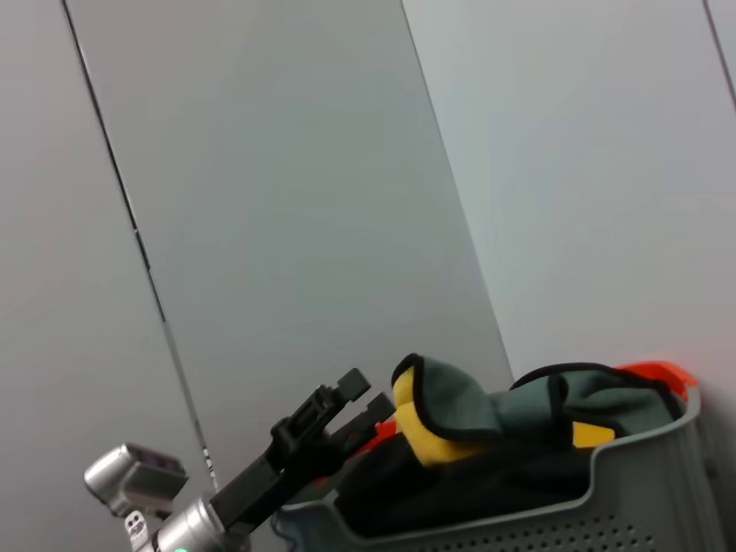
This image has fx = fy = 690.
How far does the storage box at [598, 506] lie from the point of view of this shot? The storage box at [598, 506] sits about 19.5 inches away.
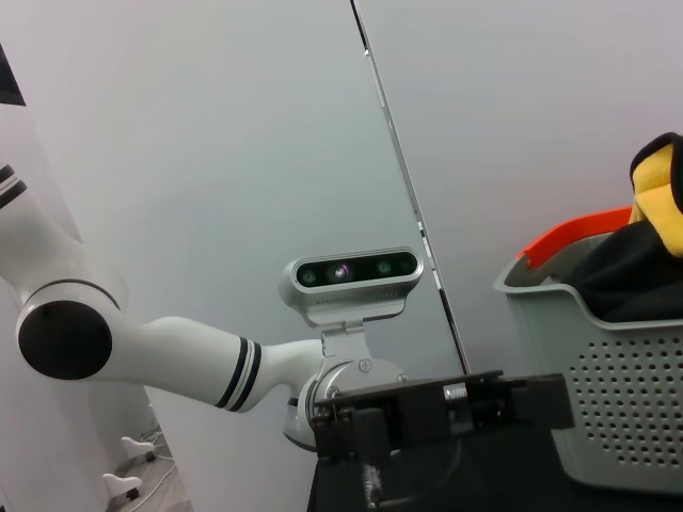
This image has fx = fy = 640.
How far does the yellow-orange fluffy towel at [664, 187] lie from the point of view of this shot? The yellow-orange fluffy towel at [664, 187] sits about 20.6 inches away.
